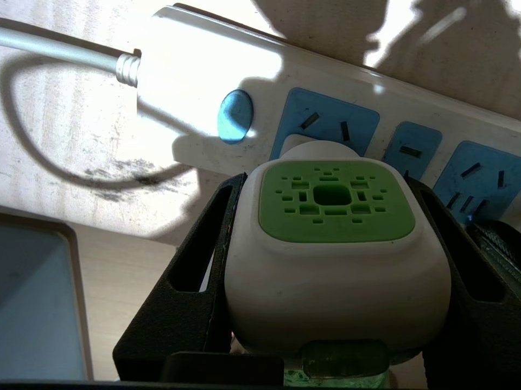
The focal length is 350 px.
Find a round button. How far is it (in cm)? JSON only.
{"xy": [234, 109], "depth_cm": 13.2}
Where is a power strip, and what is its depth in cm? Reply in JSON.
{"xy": [206, 65], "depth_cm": 12.5}
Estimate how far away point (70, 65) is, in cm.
13.6
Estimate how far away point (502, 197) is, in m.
0.142
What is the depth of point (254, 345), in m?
0.075
